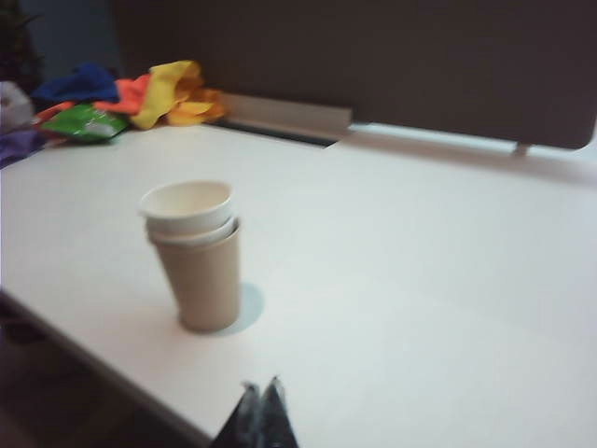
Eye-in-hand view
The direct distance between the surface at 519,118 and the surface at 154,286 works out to 0.64 m.
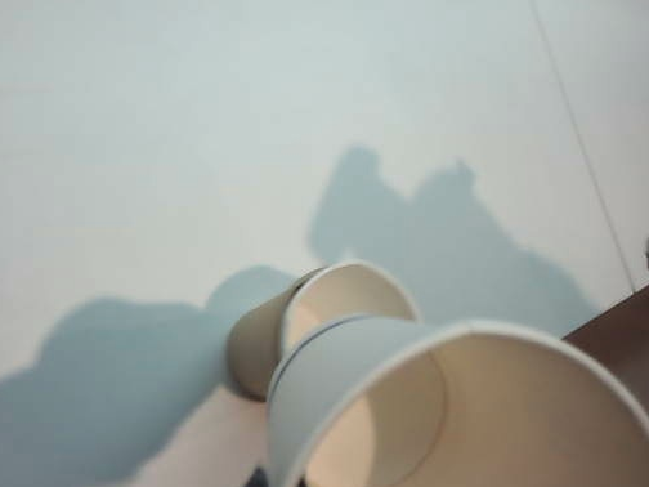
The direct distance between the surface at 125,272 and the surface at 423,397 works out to 0.21 m.
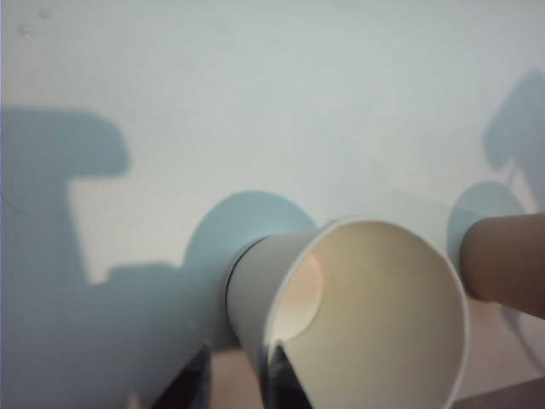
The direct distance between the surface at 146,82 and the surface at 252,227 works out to 0.08 m.
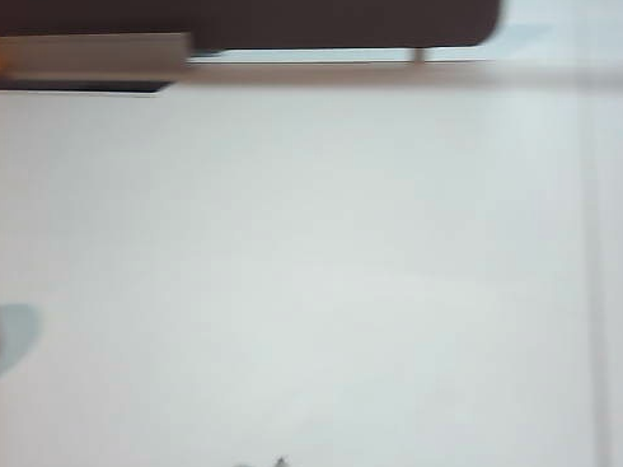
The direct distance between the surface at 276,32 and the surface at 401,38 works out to 0.17 m.
